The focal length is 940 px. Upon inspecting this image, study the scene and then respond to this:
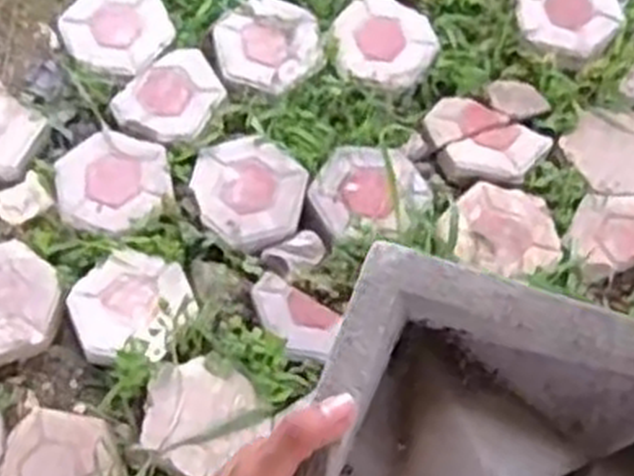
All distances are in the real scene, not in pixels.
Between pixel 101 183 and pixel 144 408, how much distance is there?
0.420m

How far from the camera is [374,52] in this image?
1813 mm

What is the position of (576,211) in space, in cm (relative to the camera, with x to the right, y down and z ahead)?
(45.1, -4.3, 166.3)

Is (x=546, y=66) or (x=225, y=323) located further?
(x=546, y=66)

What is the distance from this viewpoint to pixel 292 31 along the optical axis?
182.7 centimetres

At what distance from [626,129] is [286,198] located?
0.639 meters

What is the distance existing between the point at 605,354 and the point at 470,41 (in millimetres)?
1445

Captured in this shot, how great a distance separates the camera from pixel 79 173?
1.674 m

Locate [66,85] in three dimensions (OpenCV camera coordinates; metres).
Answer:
(-0.464, -0.277, 1.783)

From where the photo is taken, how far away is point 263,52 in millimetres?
1800

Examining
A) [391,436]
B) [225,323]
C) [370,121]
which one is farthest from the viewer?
[370,121]

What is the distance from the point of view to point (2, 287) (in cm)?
155.6

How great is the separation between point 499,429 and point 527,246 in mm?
1185

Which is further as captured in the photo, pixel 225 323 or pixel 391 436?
pixel 225 323

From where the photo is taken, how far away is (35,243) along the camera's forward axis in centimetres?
161.6

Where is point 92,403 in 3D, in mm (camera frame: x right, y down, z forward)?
(-372, 274, 1529)

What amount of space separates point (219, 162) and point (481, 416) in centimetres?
127.9

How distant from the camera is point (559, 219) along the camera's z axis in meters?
1.650

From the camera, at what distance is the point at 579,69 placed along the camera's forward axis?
1.785 meters

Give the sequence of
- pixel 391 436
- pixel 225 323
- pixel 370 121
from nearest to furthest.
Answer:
pixel 391 436 → pixel 225 323 → pixel 370 121

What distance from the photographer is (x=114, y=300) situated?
5.169 ft

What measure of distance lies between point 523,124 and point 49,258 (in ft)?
2.867
